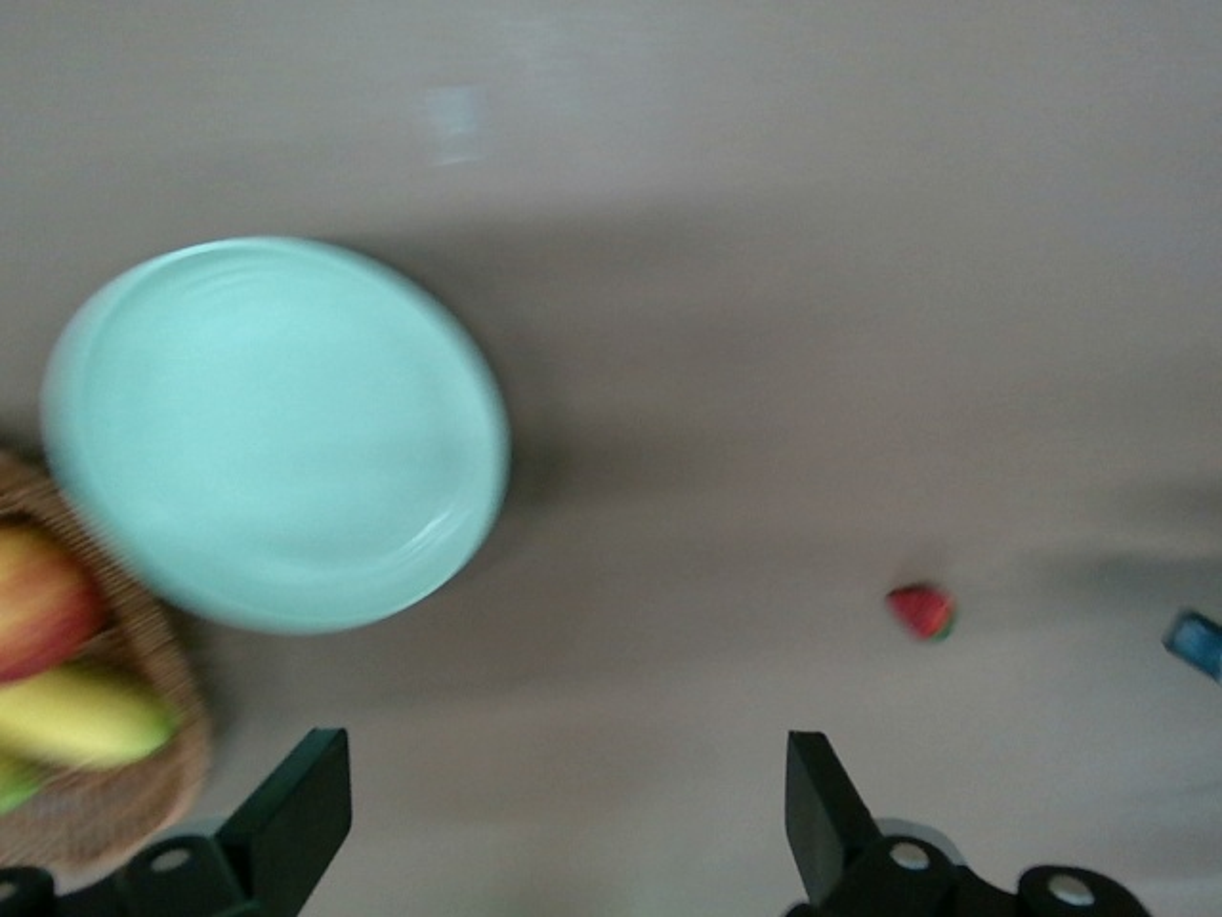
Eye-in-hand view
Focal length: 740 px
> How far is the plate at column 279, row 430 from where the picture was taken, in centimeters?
It's roughly 36.3 centimeters from the lens.
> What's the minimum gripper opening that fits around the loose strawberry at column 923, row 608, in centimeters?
Around 3.6 centimeters, I'd say.
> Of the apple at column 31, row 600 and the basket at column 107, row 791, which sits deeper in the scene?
The basket is farther.
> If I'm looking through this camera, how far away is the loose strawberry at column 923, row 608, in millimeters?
Roughly 432 millimeters from the viewpoint.
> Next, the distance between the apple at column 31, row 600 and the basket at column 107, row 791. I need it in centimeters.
Straight line: 16.8 centimeters.
